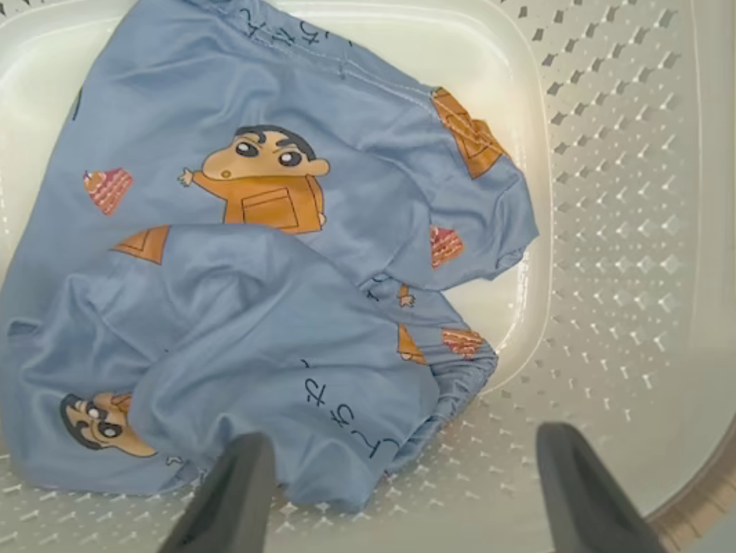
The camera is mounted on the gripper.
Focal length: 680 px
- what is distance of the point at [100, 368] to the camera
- 0.252 m
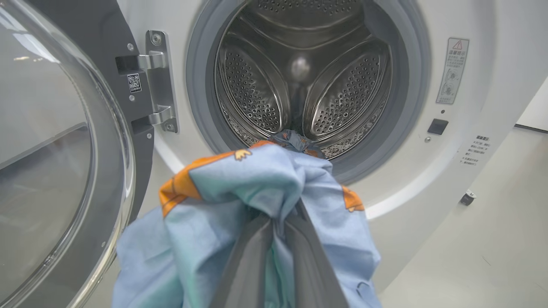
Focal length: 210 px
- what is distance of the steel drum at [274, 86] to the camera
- 0.628 m
